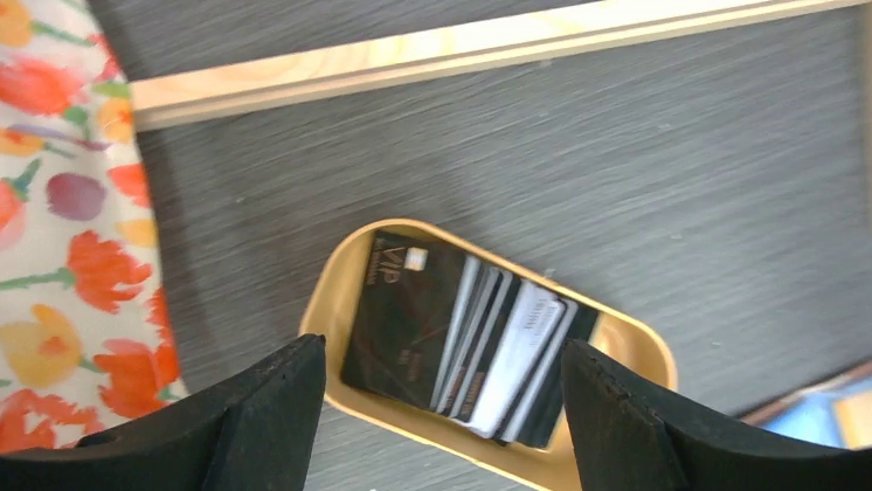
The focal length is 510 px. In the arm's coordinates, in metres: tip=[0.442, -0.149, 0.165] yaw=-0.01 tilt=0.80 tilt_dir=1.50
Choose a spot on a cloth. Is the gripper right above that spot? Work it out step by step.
Cloth: pixel (66, 361)
Going straight down, the gripper lands at: (432, 302)
Offset right in the picture ≈ -0.135 m
Offset up in the picture ≈ -0.011 m
Picture right, in the arm's axes = (cos(yaw), sin(yaw)) = (cos(-0.01), sin(-0.01)) = (1.000, -0.010)
Picture up, in the arm's axes = (-sin(yaw), cos(yaw)) = (0.010, 1.000)
Move = offset right × picture right + offset up × picture up = -0.135 × (1.000, -0.010) + (-0.011) × (0.010, 1.000) = (-0.135, -0.010) m
Target = tip + move = (0.442, -0.149) + (-0.135, -0.010) = (0.307, -0.159) m
Length of the move = √((-0.135)² + (-0.010)²) = 0.135 m
Lined up (within 0.02 m)? 0.135 ≥ 0.02, so no
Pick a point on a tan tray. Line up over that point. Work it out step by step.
Tan tray: pixel (541, 468)
Going straight down, the gripper lands at: (432, 302)
Offset right in the picture ≈ 0.061 m
Offset up in the picture ≈ -0.095 m
Picture right, in the arm's axes = (cos(yaw), sin(yaw)) = (cos(-0.01), sin(-0.01)) = (1.000, -0.010)
Picture up, in the arm's axes = (-sin(yaw), cos(yaw)) = (0.010, 1.000)
Move = offset right × picture right + offset up × picture up = 0.061 × (1.000, -0.010) + (-0.095) × (0.010, 1.000) = (0.060, -0.096) m
Target = tip + move = (0.442, -0.149) + (0.060, -0.096) = (0.502, -0.245) m
Length of the move = √(0.060² + (-0.096)²) = 0.113 m
Lined up already (within 0.02 m)? 0.113 ≥ 0.02, so no
